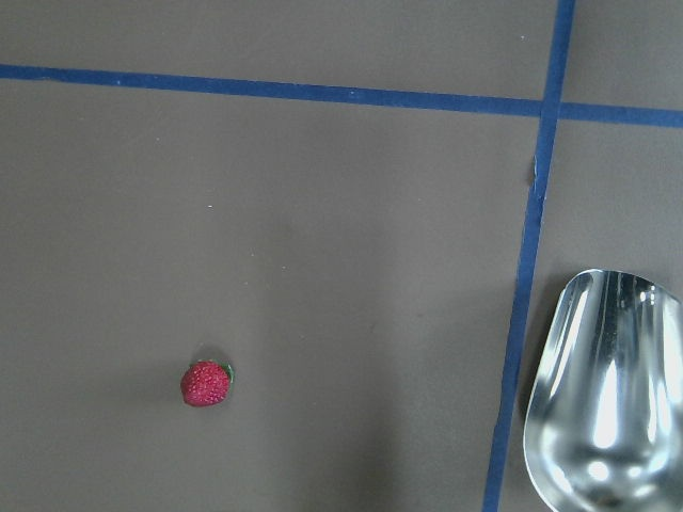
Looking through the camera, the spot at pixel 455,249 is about 31.9 cm away.
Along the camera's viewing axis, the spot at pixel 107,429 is 37.0 cm out.
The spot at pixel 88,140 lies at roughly 34.9 cm from the camera.
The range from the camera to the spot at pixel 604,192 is 30.2 cm.
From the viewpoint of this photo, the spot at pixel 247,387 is 35.0 cm away.
